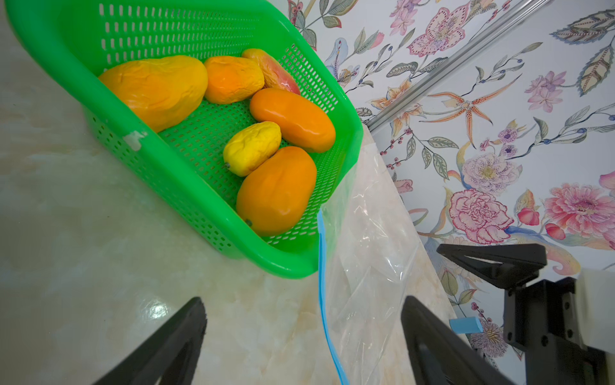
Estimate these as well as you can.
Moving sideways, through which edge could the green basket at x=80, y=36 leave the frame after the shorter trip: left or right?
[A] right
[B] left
B
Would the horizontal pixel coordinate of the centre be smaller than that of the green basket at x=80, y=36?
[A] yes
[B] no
B
